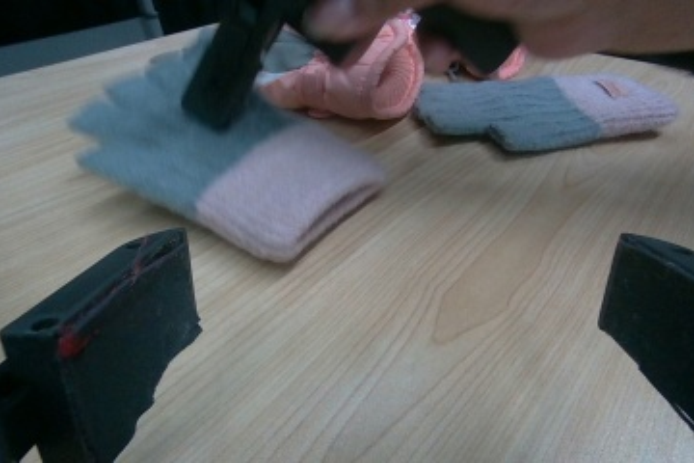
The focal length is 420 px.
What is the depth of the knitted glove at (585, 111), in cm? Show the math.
Real size ≈ 15.9 cm
Edge pixels: (423, 120), (675, 107)
Size in pixels = √((675 - 423)² + (120 - 107)²) = 252 px
Distance from the camera = focal length × real size / size in pixels = 420 × 15.9 / 252 = 26.5 cm
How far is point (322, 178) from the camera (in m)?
0.199
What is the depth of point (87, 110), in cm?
22.4
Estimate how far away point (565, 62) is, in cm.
37.9
